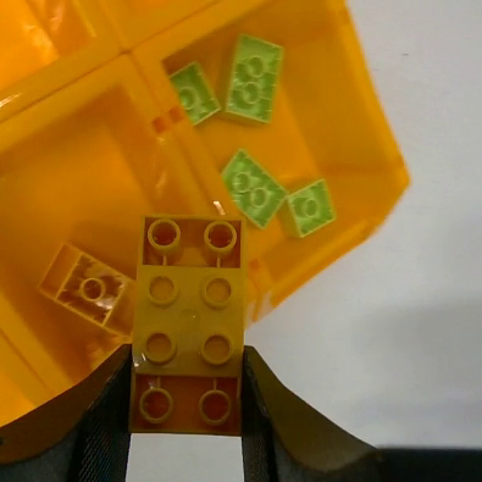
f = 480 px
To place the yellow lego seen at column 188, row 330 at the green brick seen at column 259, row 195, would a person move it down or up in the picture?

Up.

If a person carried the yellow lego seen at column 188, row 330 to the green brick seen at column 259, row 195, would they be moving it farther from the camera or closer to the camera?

Farther.

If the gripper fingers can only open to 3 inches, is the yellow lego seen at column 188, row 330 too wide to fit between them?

No.

